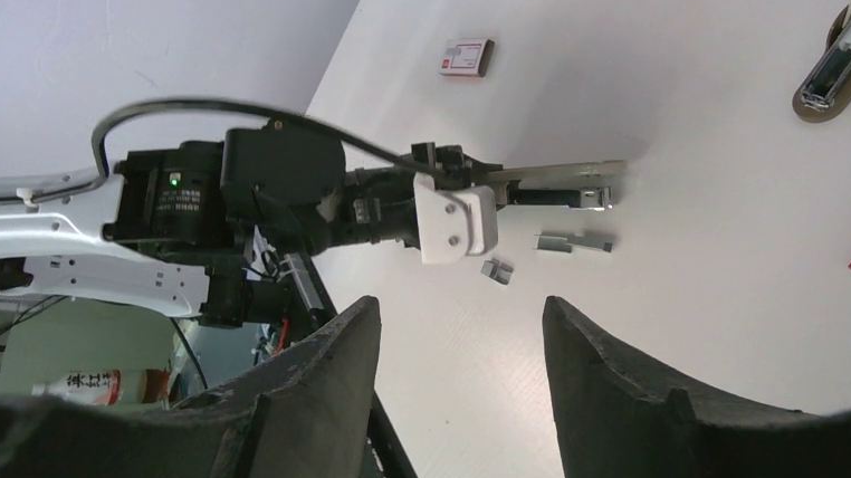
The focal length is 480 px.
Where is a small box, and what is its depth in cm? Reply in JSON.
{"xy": [467, 55], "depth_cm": 52.1}
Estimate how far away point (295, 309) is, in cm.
70.0
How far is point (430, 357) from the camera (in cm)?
49.7
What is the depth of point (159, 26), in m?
0.69
